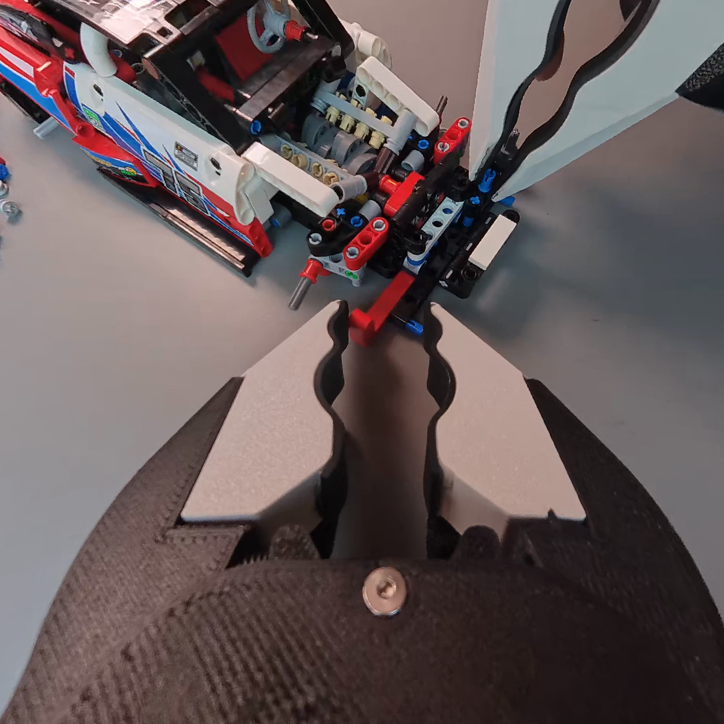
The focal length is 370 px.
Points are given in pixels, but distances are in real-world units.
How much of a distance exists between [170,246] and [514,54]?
0.529 feet

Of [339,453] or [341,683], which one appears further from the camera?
[339,453]

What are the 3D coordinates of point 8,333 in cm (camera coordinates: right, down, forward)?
(-15.4, -1.4, 17.2)

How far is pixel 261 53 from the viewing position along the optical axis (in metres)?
0.149

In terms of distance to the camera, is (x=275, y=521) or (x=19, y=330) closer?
(x=275, y=521)

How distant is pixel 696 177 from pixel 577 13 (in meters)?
0.131

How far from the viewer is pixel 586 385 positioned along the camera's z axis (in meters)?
0.146

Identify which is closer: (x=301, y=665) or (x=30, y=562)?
(x=301, y=665)

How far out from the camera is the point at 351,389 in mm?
155

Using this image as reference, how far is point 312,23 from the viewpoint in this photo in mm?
141

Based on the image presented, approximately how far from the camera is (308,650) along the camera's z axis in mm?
48

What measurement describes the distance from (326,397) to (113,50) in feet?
0.516

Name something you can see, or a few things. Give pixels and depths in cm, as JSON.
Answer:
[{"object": "car", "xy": [165, 122], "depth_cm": 13.5}]

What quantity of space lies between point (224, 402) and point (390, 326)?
8.8 cm

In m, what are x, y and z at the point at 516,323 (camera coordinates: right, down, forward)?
(0.069, -0.018, 0.156)

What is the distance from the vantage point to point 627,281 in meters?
0.156

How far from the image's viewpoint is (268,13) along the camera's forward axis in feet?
0.470

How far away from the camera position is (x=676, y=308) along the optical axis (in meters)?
0.151
